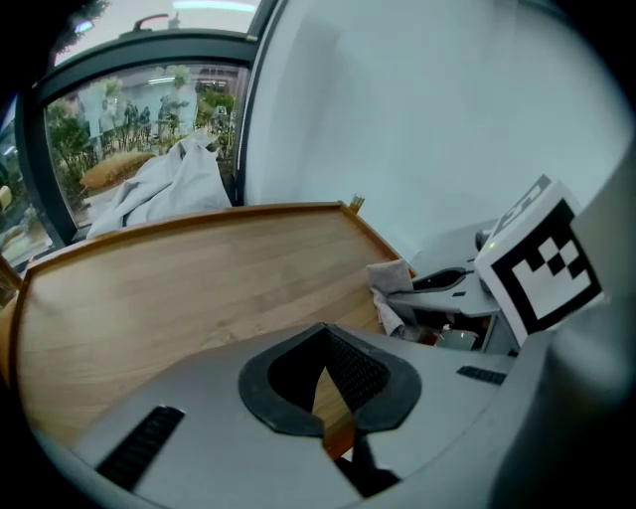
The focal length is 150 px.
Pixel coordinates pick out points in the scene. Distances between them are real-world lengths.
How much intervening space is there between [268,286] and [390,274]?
137 mm

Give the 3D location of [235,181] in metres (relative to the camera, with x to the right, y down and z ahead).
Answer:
(-0.334, -0.275, 0.507)

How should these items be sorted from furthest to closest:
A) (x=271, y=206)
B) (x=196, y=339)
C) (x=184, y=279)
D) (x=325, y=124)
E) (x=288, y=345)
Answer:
1. (x=325, y=124)
2. (x=271, y=206)
3. (x=184, y=279)
4. (x=196, y=339)
5. (x=288, y=345)

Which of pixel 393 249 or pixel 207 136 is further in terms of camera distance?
pixel 207 136

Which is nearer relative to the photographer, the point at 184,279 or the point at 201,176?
the point at 184,279

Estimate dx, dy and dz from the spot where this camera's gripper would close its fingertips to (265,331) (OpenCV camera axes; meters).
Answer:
(-0.058, 0.020, 0.014)

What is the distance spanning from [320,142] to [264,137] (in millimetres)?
146

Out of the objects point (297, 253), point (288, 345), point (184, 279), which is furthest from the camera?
point (297, 253)

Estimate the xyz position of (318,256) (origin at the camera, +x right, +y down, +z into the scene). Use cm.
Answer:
(-0.3, 0.7, 20.6)

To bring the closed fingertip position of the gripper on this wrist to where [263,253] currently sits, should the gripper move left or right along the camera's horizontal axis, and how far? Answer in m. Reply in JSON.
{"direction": "left", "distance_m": 0.079}

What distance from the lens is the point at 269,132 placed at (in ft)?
0.883

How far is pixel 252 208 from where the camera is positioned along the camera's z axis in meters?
0.212

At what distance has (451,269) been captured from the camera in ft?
0.428

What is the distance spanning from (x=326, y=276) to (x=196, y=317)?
147 millimetres

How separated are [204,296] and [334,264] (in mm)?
158

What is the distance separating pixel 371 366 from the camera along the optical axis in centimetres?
6.0

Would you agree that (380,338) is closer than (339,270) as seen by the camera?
Yes

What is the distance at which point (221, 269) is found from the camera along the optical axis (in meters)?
0.147

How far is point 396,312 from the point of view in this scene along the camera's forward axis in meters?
0.157

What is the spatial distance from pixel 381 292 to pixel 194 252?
0.234 meters

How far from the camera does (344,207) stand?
1.005 feet

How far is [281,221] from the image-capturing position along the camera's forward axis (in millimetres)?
231

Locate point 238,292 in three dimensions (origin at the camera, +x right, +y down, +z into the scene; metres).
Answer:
(-0.084, 0.041, 0.138)

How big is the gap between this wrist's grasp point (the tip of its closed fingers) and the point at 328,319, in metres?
0.044

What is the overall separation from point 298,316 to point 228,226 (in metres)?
0.155

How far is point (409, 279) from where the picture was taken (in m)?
0.155

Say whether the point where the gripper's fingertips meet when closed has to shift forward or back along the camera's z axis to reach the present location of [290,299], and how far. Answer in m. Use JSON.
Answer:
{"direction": "forward", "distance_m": 0.043}
